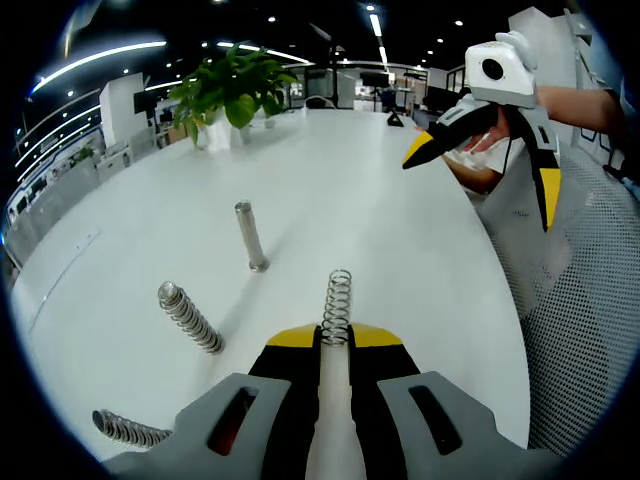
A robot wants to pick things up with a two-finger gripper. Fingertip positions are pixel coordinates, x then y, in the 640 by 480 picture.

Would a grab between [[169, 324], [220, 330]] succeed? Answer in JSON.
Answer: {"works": true}

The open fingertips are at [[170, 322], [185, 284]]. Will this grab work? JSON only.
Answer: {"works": false, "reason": "slips"}

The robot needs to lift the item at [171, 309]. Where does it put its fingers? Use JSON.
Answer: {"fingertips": [[172, 322], [218, 325]]}

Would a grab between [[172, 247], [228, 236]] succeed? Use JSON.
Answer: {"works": false, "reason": "misses"}

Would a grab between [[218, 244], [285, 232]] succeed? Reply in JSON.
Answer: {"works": true}

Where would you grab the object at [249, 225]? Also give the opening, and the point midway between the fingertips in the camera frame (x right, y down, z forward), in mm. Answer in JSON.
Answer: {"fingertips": [[217, 253], [284, 227]], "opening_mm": 56, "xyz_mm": [-58, 5, 152]}

